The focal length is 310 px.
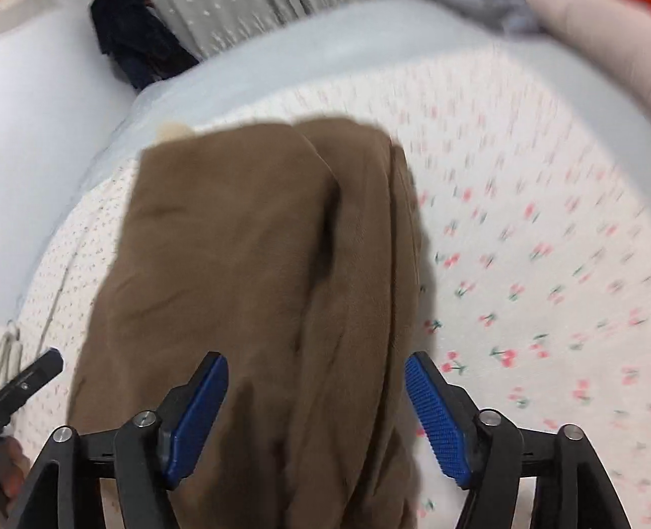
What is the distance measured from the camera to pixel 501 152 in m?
0.209

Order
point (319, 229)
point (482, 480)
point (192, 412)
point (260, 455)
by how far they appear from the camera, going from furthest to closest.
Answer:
point (319, 229) → point (260, 455) → point (192, 412) → point (482, 480)

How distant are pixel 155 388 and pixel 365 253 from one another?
123 mm

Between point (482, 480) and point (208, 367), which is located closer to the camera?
point (482, 480)

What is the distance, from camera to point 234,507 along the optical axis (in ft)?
0.308

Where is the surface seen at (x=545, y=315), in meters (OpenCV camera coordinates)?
(0.121, 0.027, 0.136)

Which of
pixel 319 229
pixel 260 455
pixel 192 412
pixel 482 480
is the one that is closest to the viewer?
pixel 482 480

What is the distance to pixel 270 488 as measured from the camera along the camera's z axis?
0.103 m

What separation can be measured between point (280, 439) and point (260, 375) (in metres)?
0.030

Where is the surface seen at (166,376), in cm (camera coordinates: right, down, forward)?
(-7.9, 5.6, 13.2)

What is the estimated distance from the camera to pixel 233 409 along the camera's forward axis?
0.117 meters

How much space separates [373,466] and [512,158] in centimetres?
23.1

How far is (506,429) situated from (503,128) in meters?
0.254

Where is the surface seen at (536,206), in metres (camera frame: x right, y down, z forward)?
(0.144, -0.040, 0.171)

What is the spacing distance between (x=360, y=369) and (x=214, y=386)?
0.057 meters

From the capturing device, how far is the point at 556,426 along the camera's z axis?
0.103m

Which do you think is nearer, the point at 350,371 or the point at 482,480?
the point at 482,480

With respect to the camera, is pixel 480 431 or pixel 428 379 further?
pixel 428 379

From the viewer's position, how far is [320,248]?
15.8cm

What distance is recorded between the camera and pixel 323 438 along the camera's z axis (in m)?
0.109

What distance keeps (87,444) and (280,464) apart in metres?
0.080

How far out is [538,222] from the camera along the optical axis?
0.165 metres

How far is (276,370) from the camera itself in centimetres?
12.9
